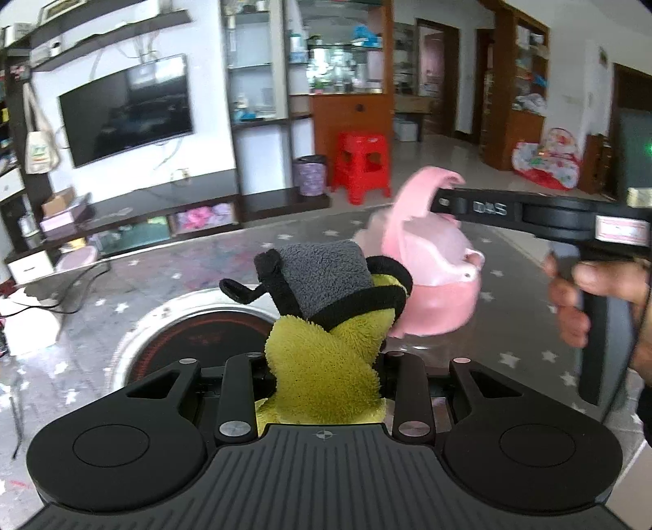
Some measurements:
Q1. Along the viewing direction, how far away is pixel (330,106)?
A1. 2.14 m

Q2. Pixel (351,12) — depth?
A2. 1.92 m

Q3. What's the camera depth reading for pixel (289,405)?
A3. 0.09 m

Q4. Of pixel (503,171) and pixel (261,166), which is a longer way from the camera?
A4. Pixel (503,171)

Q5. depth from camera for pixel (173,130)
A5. 1.84 m

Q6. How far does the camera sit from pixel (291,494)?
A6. 0.04 m

